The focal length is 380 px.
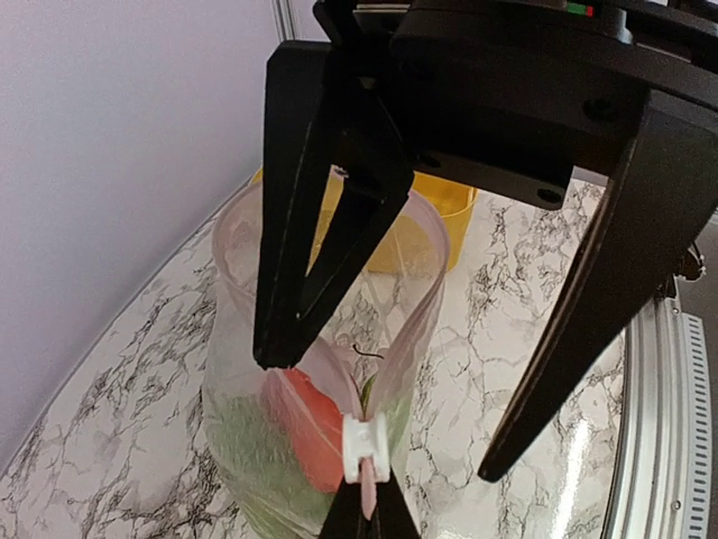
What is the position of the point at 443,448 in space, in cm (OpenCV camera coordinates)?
(7.9, 17.4, 35.4)

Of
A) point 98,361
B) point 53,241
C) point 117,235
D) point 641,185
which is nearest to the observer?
point 641,185

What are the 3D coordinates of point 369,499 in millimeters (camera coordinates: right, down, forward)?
(1, 47, 72)

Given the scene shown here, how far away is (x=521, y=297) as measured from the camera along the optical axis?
474mm

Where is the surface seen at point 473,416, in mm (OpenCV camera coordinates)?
(115, 147, 374)

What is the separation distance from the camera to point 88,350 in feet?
1.619

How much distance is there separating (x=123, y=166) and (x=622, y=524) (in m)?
0.794

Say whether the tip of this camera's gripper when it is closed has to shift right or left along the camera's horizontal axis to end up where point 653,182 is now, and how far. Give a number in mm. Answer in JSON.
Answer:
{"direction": "right", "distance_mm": 43}

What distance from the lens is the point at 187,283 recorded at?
21.82 inches

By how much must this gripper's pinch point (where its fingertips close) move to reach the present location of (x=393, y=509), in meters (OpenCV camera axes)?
(0.005, -0.006, -0.025)

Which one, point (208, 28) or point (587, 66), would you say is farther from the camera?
point (208, 28)

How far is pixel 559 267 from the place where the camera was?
0.502m

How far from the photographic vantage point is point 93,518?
1.002 ft

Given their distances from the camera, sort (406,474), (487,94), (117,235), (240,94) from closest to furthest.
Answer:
(487,94) < (406,474) < (117,235) < (240,94)

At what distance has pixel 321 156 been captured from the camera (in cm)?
8.2

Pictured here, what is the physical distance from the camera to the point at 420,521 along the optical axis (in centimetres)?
30.5

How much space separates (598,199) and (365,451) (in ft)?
2.310

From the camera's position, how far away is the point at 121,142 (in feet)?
1.560

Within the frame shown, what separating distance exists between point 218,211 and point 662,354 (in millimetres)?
774

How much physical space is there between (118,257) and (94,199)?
10.7 cm

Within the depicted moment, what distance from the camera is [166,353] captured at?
46.7 centimetres

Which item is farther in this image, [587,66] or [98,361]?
[98,361]

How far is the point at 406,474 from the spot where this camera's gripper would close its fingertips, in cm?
28.8

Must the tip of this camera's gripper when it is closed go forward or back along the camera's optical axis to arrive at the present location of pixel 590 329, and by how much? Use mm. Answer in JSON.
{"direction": "back", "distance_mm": 38}

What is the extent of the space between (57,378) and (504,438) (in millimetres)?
648

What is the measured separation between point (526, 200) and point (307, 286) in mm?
72

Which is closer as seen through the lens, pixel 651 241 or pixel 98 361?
pixel 651 241
